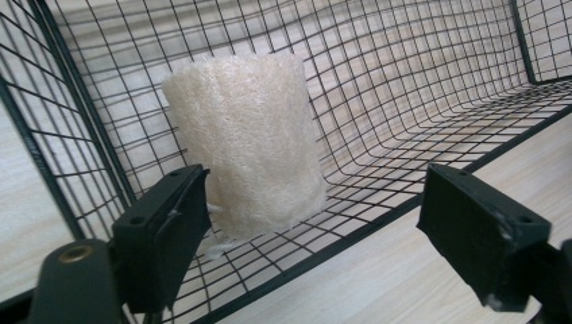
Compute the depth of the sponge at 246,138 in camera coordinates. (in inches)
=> 4.5
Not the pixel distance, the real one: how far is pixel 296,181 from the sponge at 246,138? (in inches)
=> 1.1
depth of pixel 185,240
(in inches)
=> 3.0
